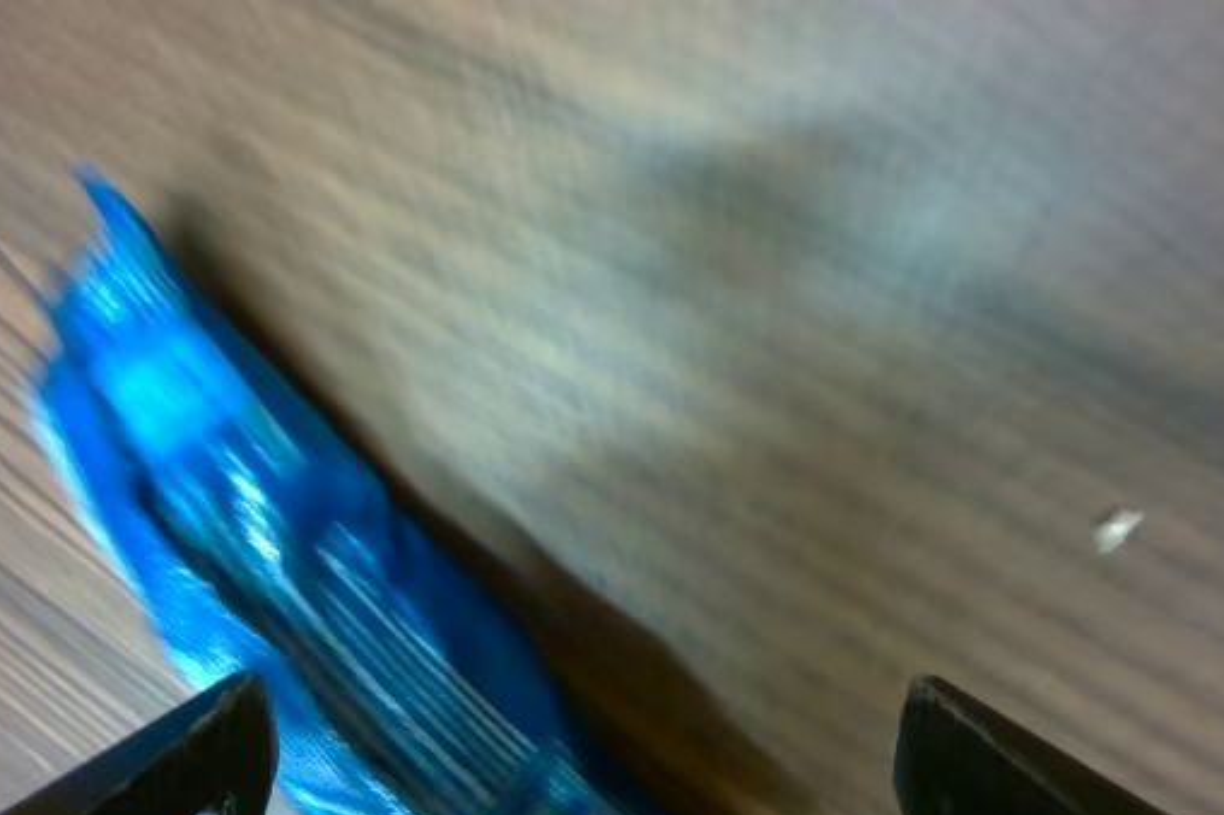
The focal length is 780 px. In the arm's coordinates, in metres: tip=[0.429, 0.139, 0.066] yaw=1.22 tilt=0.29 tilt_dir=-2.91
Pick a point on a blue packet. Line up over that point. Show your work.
Blue packet: pixel (446, 770)
Spot straight below the gripper: (636, 532)
Error right in the picture ≈ -0.031 m
Error up in the picture ≈ -0.035 m
Picture right, in the arm's axes = (cos(yaw), sin(yaw)) = (cos(1.22), sin(1.22)) = (0.344, 0.939)
Picture up, in the arm's axes = (-sin(yaw), cos(yaw)) = (-0.939, 0.344)
Move = error right × picture right + error up × picture up = -0.031 × (0.344, 0.939) + (-0.035) × (-0.939, 0.344) = (0.022, -0.041) m
Target = tip + move = (0.429, 0.139) + (0.022, -0.041) = (0.451, 0.098) m
Length of the move = √(0.022² + (-0.041)²) = 0.047 m
Lined up to begin with (within 0.02 m)? 0.047 ≥ 0.02, so no
